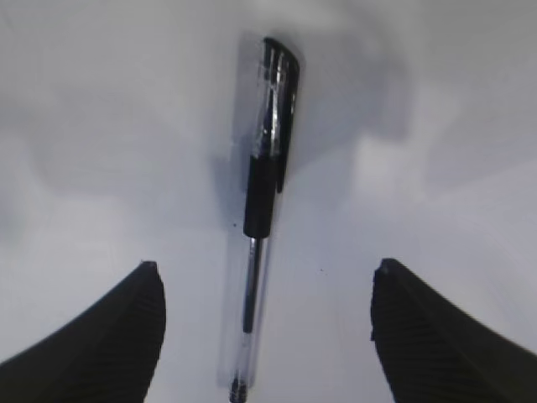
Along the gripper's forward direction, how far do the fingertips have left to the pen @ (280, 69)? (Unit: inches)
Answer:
1.3
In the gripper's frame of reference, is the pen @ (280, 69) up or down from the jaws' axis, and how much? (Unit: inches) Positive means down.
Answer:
-2.1
